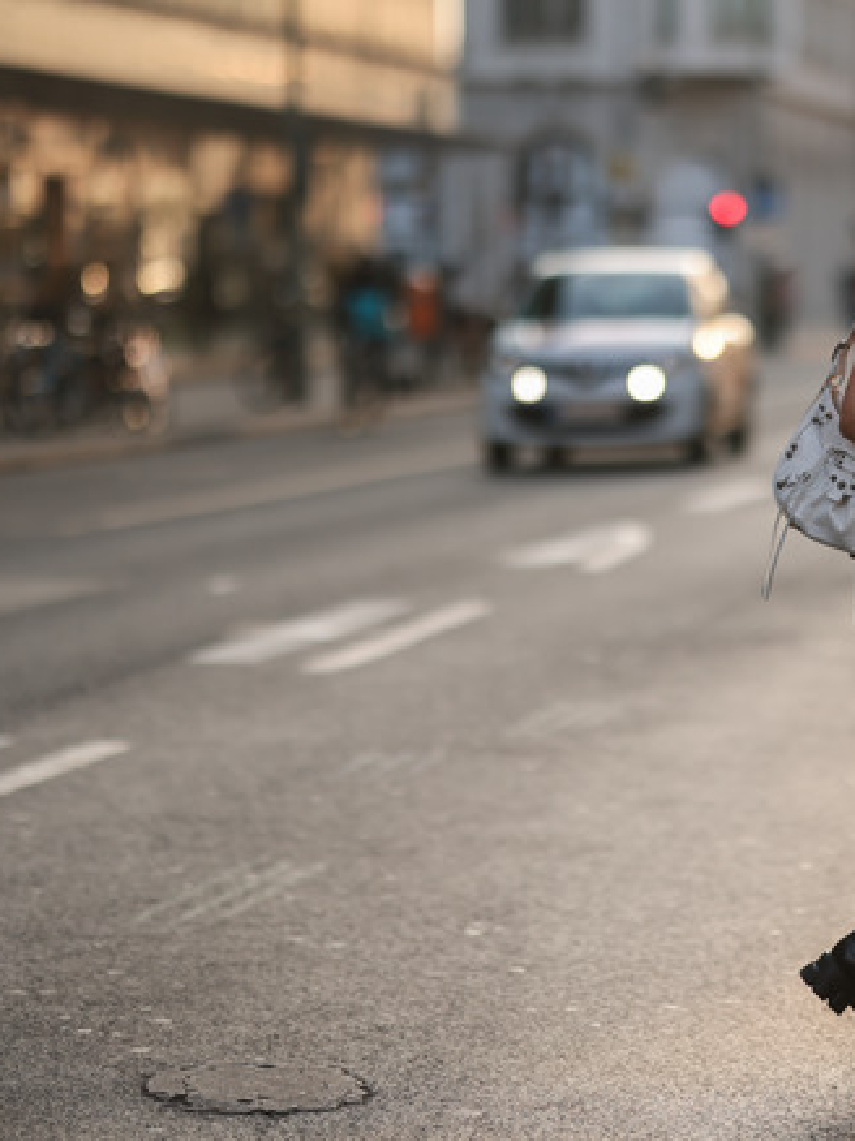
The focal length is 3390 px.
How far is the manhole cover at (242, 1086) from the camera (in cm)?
575.8
